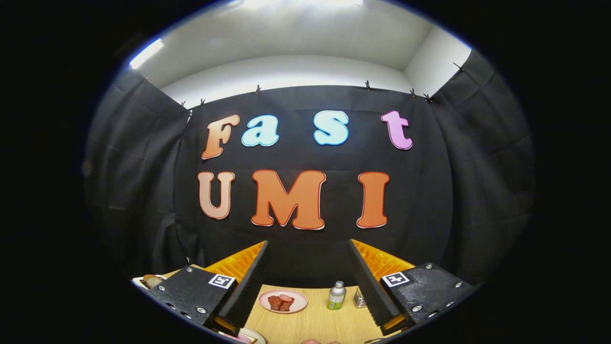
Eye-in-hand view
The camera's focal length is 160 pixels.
Prompt: From the camera, how far is the spot at pixel <338, 203> (cm)? Tell me briefly.
Response: Depth: 66.3 cm.

Prompt: how much further back is the spot at pixel <190, 124> compared to the spot at pixel <224, 241>
Give it in cm. Tell me briefly.
Response: Something like 18.5 cm.

Prompt: So how far is the spot at pixel <284, 124> from the spot at pixel <190, 124> (cm)? Tell me briefly.
Response: approx 85.4 cm

Prompt: Which is the more faraway one, the spot at pixel <365, 166> or the spot at pixel <284, 124>? Tell me briefly.
Response: The spot at pixel <284, 124> is deeper.

Prompt: In this picture, how far from the camera is the spot at pixel <229, 229> (cm)? Tell me briefly.
Response: Roughly 74.2 cm from the viewpoint.

Prompt: What's the length of the vector from the spot at pixel <229, 229> to the spot at pixel <224, 241> (cm)? Tell me briefly.
Response: Around 10.6 cm, point to point.

Prompt: Distance of the spot at pixel <353, 137> from camera < 100 cm?
Response: yes

Prompt: what is distance between the spot at pixel <365, 166> and the spot at pixel <338, 203>
Give it in cm. Tell me briefly.
Response: It comes to 23.3 cm.

